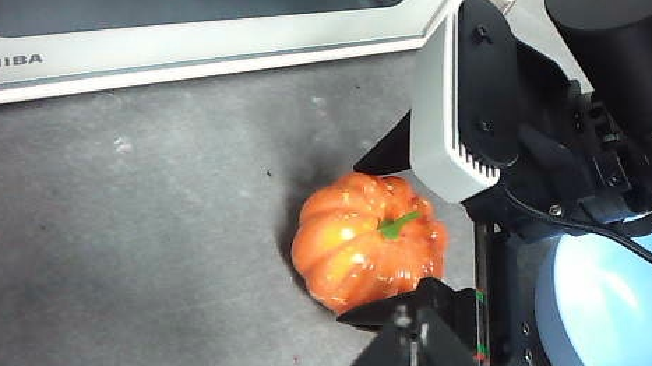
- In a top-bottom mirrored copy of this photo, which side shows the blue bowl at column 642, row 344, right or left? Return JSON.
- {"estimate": "right"}
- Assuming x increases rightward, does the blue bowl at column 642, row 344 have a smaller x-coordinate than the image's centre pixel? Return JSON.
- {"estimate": "no"}
